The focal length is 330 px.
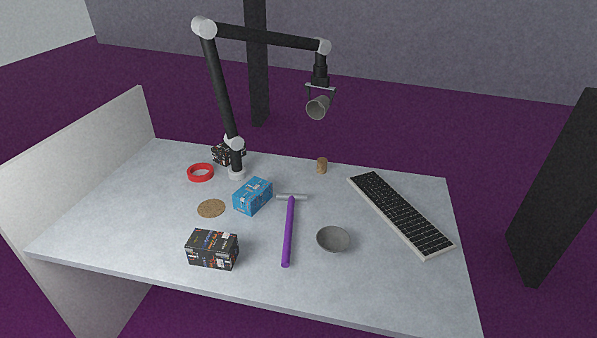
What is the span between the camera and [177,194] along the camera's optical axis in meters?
1.188

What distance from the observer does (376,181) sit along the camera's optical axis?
1248 mm

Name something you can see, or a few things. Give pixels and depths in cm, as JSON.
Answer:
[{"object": "box", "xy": [212, 249], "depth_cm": 88.4}, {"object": "cup", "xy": [317, 108], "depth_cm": 140.5}, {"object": "hammer", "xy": [288, 223], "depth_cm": 104.4}]

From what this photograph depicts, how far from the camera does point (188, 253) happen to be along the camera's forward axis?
0.907 m

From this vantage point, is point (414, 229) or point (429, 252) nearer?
point (429, 252)

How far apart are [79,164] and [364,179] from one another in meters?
1.018

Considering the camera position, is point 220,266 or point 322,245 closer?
point 220,266

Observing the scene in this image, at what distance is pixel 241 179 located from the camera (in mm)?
1258

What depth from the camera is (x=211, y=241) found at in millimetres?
908

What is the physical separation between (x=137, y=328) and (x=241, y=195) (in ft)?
3.052

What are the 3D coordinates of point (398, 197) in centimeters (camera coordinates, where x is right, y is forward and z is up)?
(36.0, 117.2, -10.2)

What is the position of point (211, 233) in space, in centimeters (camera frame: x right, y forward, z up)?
(-24.8, 93.2, -18.4)

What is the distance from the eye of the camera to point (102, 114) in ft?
3.921

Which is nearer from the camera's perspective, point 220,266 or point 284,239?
point 220,266

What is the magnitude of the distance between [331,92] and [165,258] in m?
0.840

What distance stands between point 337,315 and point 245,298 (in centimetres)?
24.2

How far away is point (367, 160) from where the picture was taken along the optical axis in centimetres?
265.8

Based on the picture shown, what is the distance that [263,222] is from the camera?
1.082m
